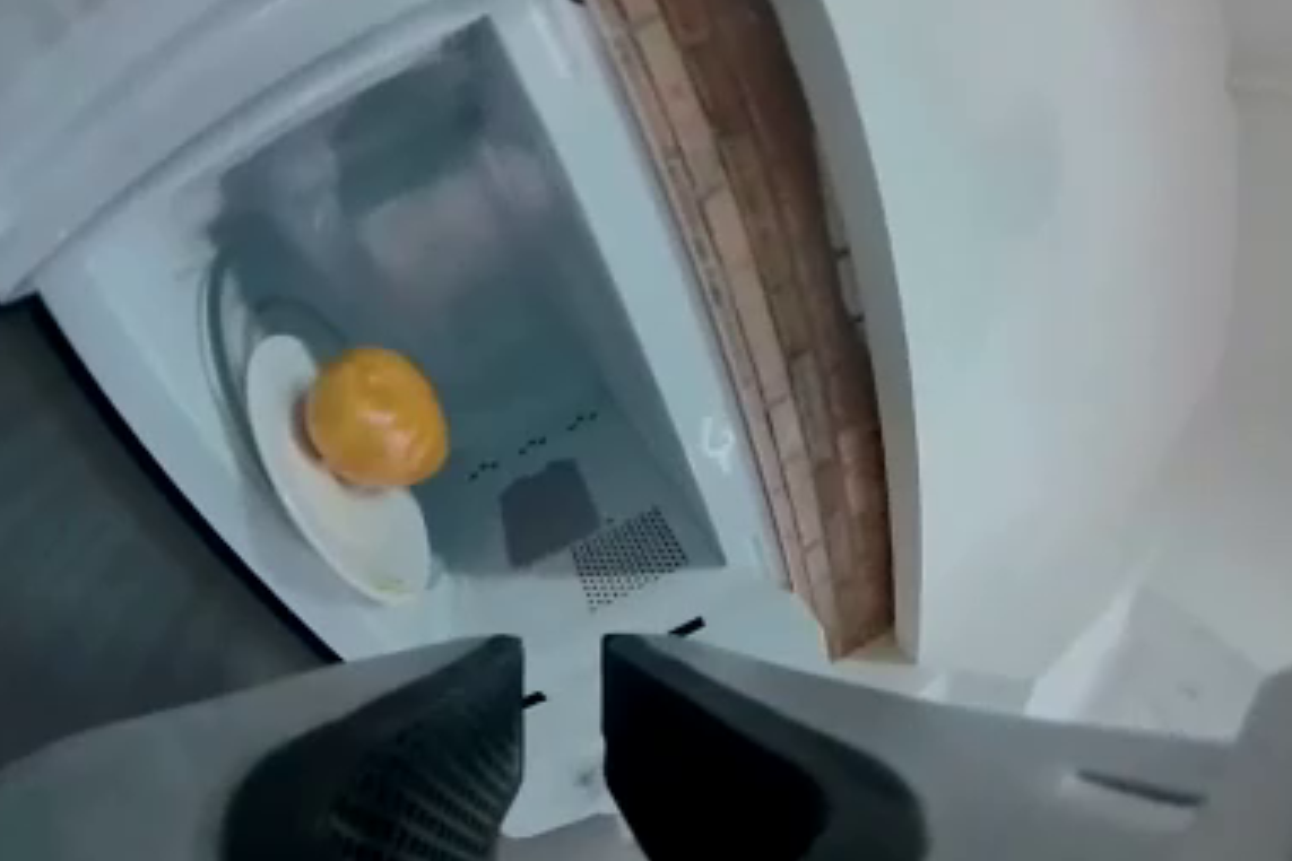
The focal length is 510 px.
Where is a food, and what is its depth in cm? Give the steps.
Pixel: (374, 418)
Edges: (306, 416), (442, 416)
Apparent size = 442 - 306 = 136 px
Actual size ≈ 6.5 cm
Distance = focal length · actual size / apparent size = 510 · 6.5 / 136 = 24.4 cm
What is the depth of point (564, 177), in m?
0.19
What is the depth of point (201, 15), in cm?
9.4
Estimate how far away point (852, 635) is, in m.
1.20
